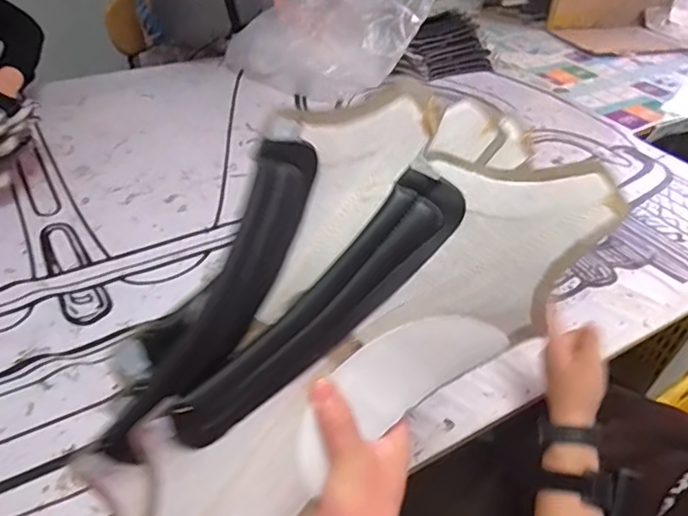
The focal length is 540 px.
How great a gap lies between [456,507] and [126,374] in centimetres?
56.9

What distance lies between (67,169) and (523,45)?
52.39 inches

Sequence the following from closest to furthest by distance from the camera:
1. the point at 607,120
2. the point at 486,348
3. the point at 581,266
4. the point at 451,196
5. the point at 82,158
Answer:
the point at 451,196 → the point at 486,348 → the point at 581,266 → the point at 82,158 → the point at 607,120

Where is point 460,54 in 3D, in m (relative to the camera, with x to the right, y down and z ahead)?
(0.311, -0.537, 1.475)

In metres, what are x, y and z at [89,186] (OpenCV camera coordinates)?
(-0.483, -0.134, 1.028)

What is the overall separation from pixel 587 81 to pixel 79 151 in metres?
1.257

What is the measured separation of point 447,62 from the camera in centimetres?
145.7

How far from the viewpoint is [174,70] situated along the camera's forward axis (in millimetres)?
1504

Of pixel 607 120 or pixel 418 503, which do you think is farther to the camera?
pixel 607 120

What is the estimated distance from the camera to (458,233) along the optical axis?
33.0 centimetres

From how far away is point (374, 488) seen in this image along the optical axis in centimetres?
33.7

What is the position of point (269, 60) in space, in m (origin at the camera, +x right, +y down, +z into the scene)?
(-0.171, -0.452, 1.274)

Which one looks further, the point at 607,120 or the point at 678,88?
the point at 678,88

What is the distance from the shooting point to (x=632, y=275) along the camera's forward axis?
0.860 m

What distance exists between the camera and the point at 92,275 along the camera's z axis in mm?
813

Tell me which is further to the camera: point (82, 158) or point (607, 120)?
point (607, 120)

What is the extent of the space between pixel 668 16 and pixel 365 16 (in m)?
1.210

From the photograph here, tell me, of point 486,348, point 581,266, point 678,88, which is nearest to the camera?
point 486,348

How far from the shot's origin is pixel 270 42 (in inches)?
50.16

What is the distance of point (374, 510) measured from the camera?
33.6cm

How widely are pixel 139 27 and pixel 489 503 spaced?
5.666ft

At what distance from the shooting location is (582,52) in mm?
1650

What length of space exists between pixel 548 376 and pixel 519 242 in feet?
1.001
